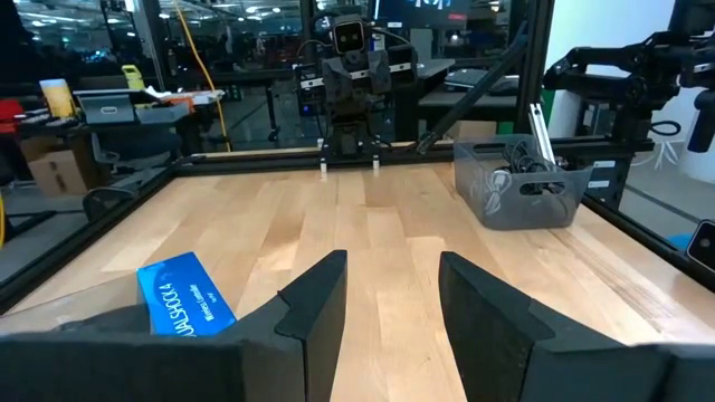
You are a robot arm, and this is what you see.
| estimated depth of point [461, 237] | 47 centimetres |
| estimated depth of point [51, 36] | 297 centimetres |
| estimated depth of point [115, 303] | 30 centimetres |
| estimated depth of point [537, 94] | 71 centimetres |
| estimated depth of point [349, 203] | 59 centimetres |
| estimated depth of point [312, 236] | 50 centimetres |
